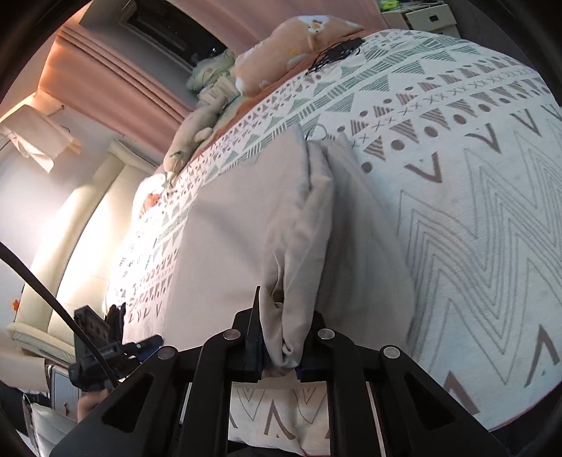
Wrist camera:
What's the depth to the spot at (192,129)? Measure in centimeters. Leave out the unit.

113.1

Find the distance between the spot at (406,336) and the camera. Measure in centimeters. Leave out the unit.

13.6

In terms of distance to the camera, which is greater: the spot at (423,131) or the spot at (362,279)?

spot at (423,131)

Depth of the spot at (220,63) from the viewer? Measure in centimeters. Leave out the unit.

123.5

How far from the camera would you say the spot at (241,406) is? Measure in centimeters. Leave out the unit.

19.7

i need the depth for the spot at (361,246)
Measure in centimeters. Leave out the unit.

18.5

